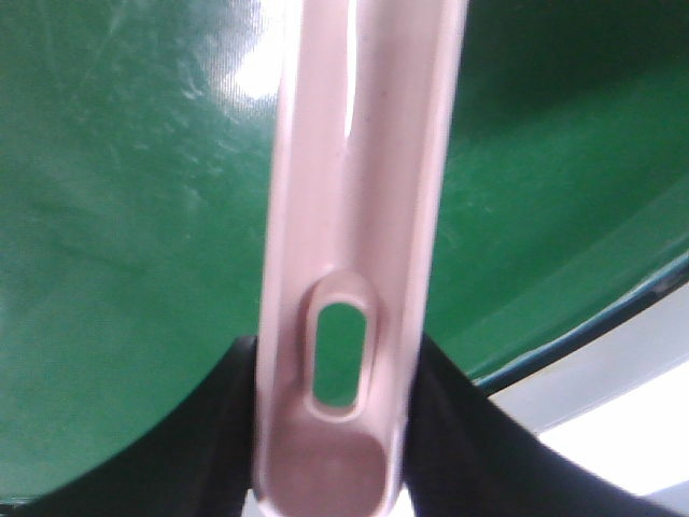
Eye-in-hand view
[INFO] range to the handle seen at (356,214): 11.0 cm
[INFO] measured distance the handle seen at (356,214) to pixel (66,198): 18.9 cm
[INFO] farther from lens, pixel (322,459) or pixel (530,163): pixel (530,163)
